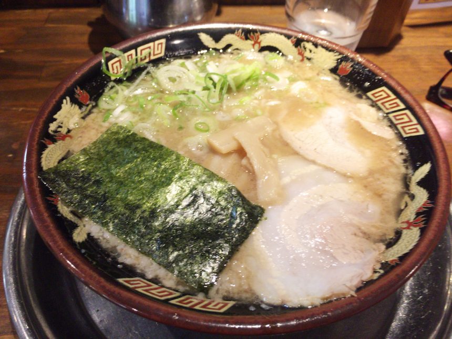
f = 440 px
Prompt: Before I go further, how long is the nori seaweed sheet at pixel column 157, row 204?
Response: Approximately 3.6 inches.

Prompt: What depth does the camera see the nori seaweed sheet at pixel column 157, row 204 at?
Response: Approximately 8.2 inches.

